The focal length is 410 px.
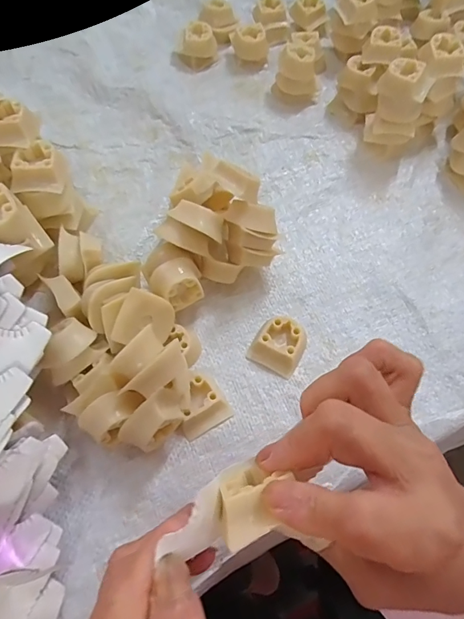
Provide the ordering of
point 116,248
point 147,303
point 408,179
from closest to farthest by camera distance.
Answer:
point 147,303, point 116,248, point 408,179

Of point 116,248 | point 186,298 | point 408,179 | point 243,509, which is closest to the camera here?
point 243,509

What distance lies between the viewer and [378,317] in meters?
0.345

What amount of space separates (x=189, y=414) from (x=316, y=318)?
13.1 centimetres

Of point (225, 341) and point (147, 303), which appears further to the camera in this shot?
point (225, 341)

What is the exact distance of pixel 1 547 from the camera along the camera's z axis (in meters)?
0.239

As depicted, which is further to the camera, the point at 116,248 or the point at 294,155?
the point at 294,155

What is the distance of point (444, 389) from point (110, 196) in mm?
333

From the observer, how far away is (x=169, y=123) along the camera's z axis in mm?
429

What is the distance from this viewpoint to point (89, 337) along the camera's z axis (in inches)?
11.44

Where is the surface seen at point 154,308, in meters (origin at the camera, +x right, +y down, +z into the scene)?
(-0.056, -0.001, 0.298)

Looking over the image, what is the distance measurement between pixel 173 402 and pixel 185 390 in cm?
1.9

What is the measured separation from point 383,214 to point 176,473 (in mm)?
293

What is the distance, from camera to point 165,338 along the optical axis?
313 millimetres

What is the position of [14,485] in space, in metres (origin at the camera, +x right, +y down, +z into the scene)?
(-0.125, 0.101, 0.238)

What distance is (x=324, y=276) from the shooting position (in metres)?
0.361

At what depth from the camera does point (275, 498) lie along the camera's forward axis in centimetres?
15.8

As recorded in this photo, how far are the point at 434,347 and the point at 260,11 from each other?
431 mm

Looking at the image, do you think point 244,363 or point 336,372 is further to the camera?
point 244,363

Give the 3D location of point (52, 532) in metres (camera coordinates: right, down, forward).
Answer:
(-0.107, 0.132, 0.246)

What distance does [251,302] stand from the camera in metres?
0.348

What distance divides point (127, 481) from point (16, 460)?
0.074m

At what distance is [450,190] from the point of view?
40.6cm
